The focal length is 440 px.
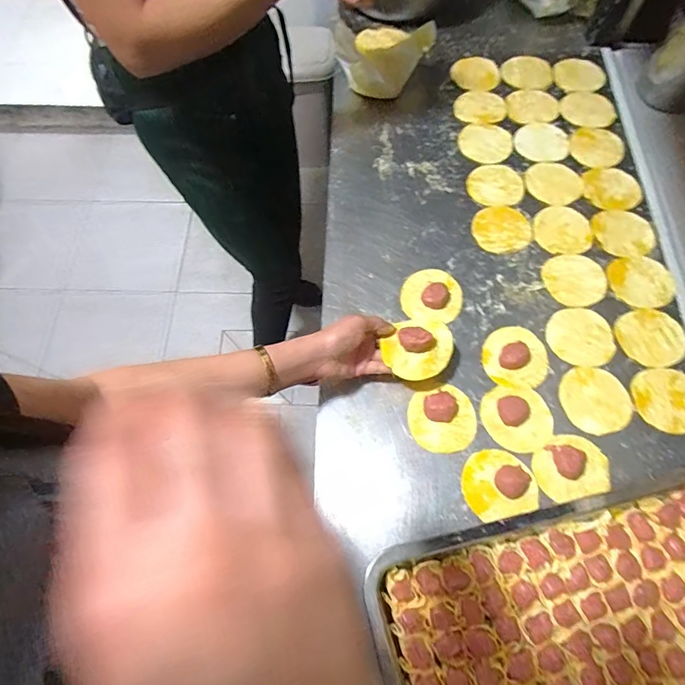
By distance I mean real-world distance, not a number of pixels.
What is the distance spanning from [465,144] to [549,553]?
0.599m

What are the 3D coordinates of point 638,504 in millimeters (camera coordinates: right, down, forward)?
(316, 173, 475)

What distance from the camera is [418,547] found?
17.74 inches

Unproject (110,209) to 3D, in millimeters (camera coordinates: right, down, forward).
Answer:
(-929, -530, 1776)

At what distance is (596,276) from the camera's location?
24.03 inches

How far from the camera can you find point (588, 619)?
1.417 ft

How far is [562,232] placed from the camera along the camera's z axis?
64.2 centimetres

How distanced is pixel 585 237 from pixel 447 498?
0.421 meters

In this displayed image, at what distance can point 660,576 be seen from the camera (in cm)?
44.6

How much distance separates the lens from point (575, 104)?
2.430ft

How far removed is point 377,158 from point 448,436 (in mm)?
441

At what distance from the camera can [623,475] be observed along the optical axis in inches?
20.25

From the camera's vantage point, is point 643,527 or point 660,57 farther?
point 660,57

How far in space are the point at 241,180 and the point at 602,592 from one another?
2.914 ft

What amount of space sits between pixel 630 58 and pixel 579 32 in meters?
0.100

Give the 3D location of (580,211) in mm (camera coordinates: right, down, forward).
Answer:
(354, -195, 660)

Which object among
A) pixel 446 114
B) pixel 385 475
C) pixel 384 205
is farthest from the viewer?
pixel 446 114

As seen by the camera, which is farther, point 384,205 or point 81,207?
point 81,207

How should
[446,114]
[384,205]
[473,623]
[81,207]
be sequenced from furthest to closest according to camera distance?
[81,207] → [446,114] → [384,205] → [473,623]

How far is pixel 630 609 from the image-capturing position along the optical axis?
43.5 cm

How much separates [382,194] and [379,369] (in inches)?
11.50

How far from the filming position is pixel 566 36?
803 mm
